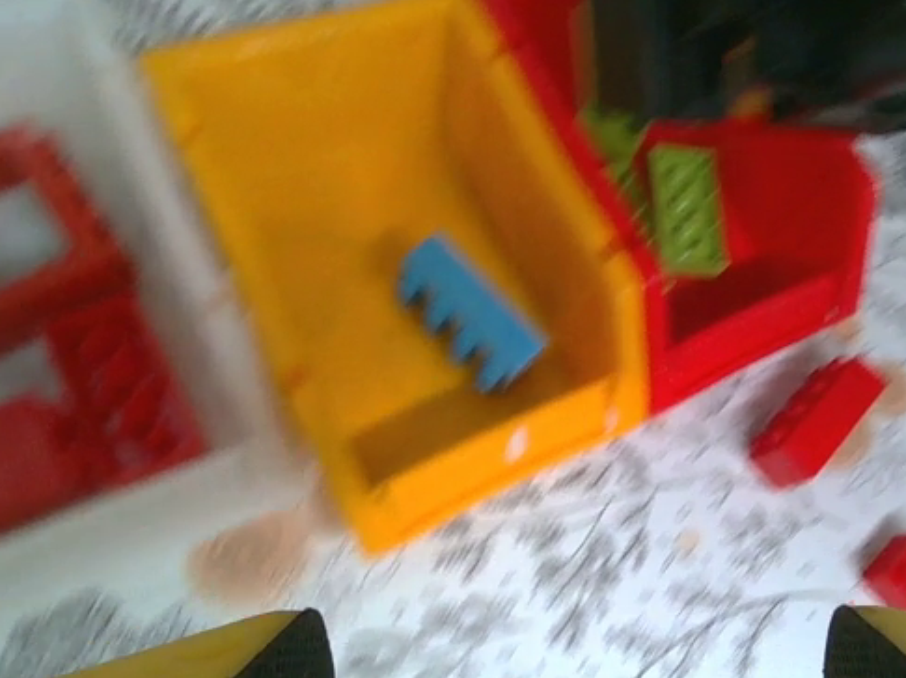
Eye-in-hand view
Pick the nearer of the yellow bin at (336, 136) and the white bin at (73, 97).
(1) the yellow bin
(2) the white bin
2
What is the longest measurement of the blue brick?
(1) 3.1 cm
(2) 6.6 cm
2
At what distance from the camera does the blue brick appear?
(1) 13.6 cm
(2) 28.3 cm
2
